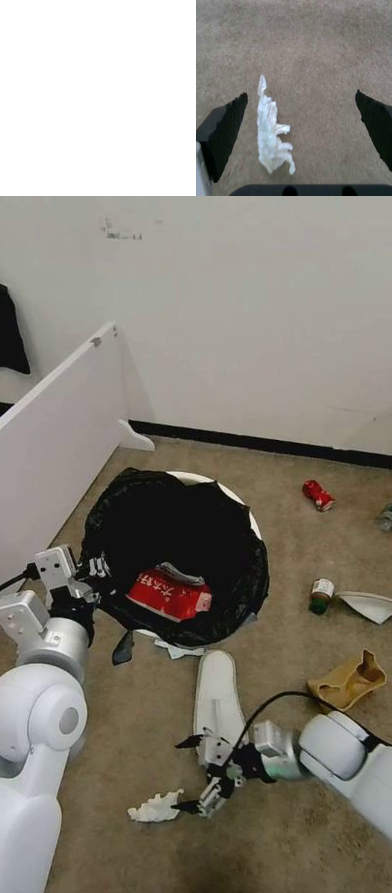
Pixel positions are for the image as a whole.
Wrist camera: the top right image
Which is the more distant of the surface at column 232, row 114 and the surface at column 201, row 57?
Answer:
The surface at column 201, row 57 is the more distant one.
Give the depth of the surface at column 256, row 69 relative to the camera. Answer in inches.
Answer:
Its depth is about 9.9 inches.
how far away is the surface at column 258, row 49 from the camera in this shot
Answer in inches.
Answer:
10.7 inches, roughly.
From the camera, how far is the surface at column 230, row 119? Answer in inches.
Answer:
I'd estimate 3.8 inches.
Give me the depth of the surface at column 257, row 27. Answer in inches.
Answer:
Around 11.7 inches.
distance camera the surface at column 237, row 158
Answer in inches.
Answer:
Looks like 7.6 inches.
